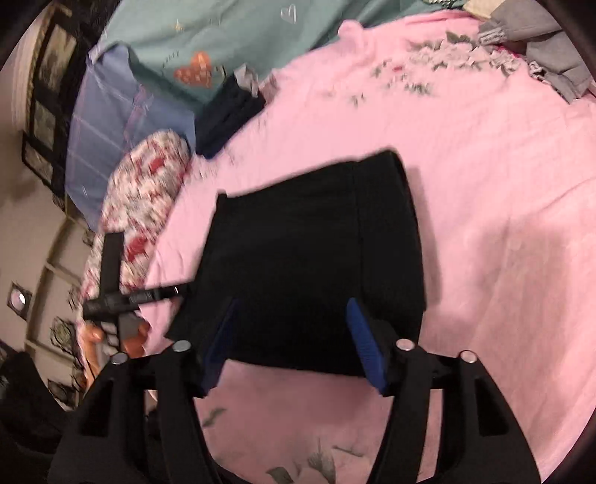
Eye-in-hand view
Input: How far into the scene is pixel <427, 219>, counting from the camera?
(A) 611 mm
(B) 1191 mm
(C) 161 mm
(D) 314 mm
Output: (C) 161 mm
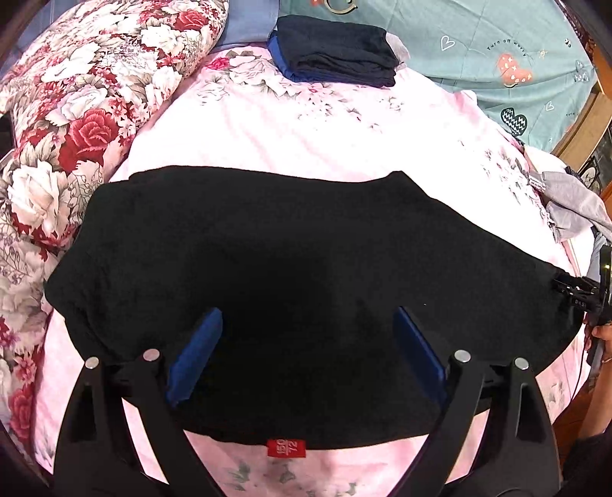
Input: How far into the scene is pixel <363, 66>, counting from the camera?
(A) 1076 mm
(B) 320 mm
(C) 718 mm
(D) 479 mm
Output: (B) 320 mm
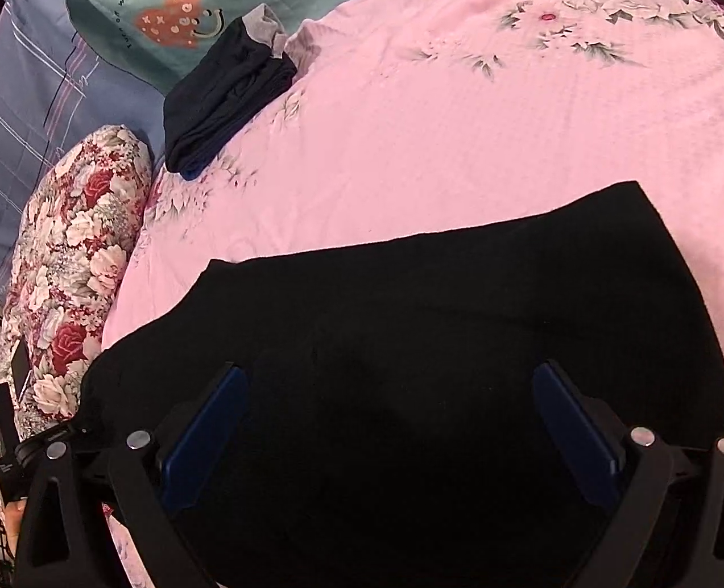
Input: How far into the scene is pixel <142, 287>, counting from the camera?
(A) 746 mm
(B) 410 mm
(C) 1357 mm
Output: (B) 410 mm
